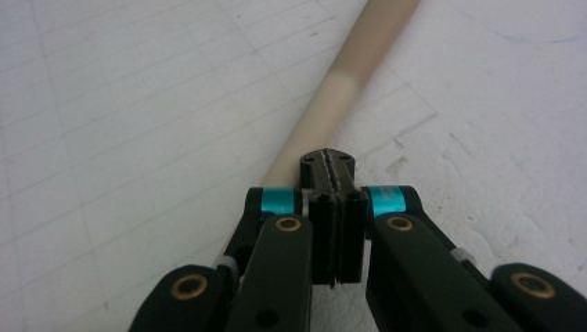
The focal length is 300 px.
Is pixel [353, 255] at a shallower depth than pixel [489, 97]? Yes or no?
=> Yes.
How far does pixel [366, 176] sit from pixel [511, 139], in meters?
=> 0.061
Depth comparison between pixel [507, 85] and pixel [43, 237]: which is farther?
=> pixel [507, 85]
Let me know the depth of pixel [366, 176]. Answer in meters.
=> 0.113
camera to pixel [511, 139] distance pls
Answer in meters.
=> 0.119
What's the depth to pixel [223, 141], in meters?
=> 0.124
